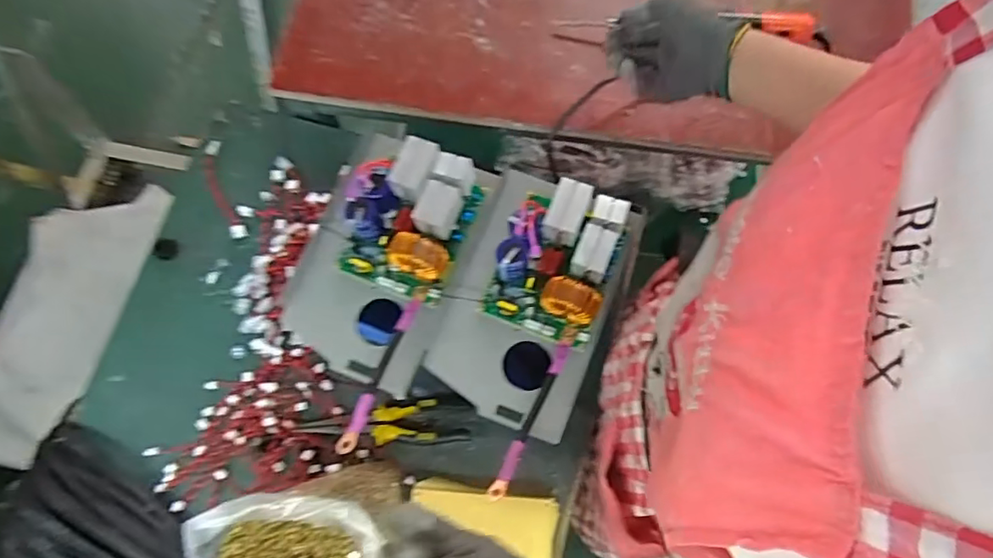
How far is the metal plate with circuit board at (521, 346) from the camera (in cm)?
59.7
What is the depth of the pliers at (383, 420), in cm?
66.8
